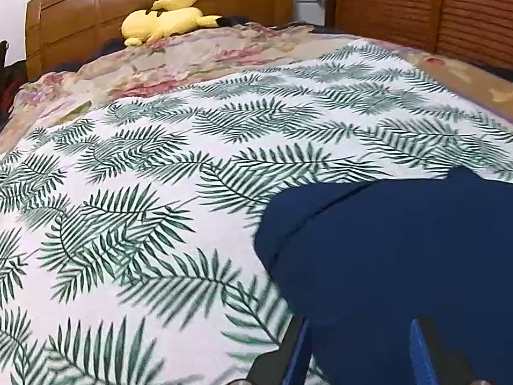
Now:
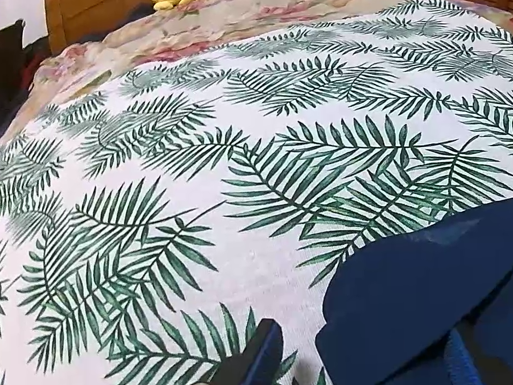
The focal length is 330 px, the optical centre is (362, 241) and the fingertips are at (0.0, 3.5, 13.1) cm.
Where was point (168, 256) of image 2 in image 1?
[162, 227]
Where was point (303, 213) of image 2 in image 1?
[249, 201]
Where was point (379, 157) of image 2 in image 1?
[300, 168]
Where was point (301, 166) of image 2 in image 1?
[249, 175]
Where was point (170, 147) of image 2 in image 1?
[156, 164]
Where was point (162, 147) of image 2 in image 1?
[149, 164]
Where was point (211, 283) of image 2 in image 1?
[191, 239]
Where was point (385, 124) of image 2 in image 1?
[307, 148]
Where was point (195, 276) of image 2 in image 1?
[180, 236]
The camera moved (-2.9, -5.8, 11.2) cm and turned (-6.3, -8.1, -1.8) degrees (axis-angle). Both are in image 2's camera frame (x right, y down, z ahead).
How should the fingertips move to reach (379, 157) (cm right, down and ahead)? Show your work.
Same point in image 1: (300, 168)
Lens distortion: too large to triangulate
Depth ≈ 23.6 cm
Right of the camera = (x - centre x) * depth / focal length = (379 - 362) * 23.6 / 330 = 1.2 cm
Down from the camera = (y - centre y) * depth / focal length = (157 - 241) * 23.6 / 330 = -6.0 cm
From the fingertips = (right, down, depth) - fingertips = (1.2, -6.0, 23.6) - (0.0, 3.5, 13.1) = (1.2, -9.5, 10.5) cm
Between the fingers? no
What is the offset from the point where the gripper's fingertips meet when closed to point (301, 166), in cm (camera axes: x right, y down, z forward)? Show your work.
Same point in image 1: (249, 175)
Lens distortion: too large to triangulate
Depth ≈ 23.1 cm
Right of the camera ≈ -4.4 cm
Down from the camera ≈ -5.4 cm
From the fingertips = (right, down, depth) - fingertips = (-4.4, -5.4, 23.1) - (0.0, 3.5, 13.1) = (-4.4, -8.9, 10.0) cm
Between the fingers? no
